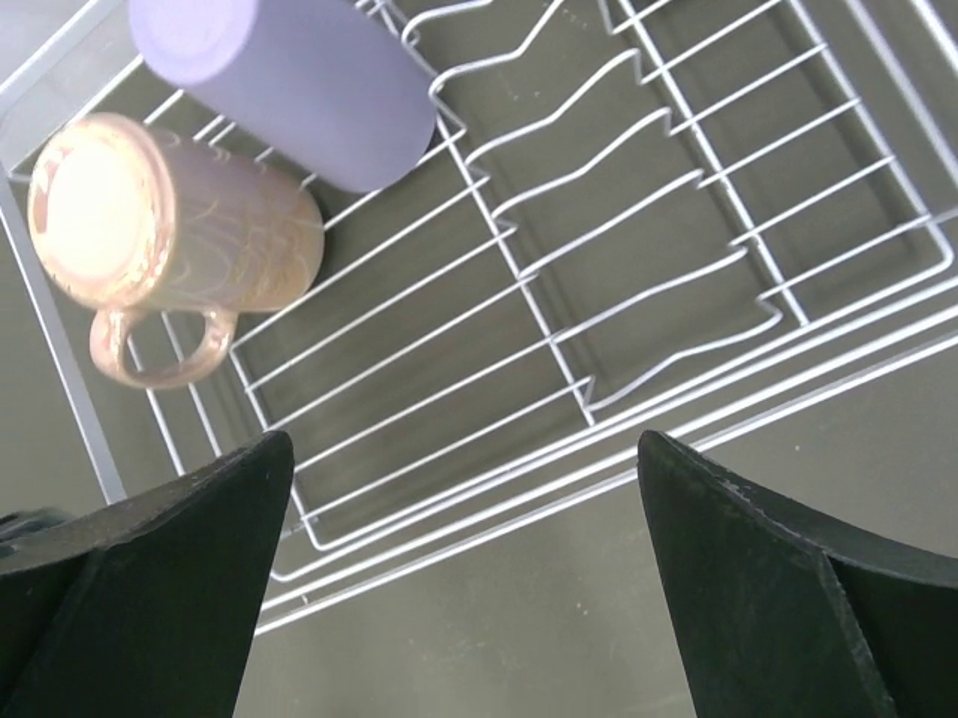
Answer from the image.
If the lilac tumbler were in the middle of the frame, which direction, right or left, would the camera turn to put the pale peach handled mug there instead?
=> Left
Which of the pale peach handled mug or the lilac tumbler could be slid right, as the camera sees it, without getting any closer to the other?
=> The lilac tumbler
For a person standing where the camera is and facing the same way, which hand, left or right, is nearer to the dish rack at pixel (660, 223)?
=> Right
If this image were split down the middle into two tiles, which tile would lack the part of the dish rack at pixel (660, 223), right or left?
=> Left
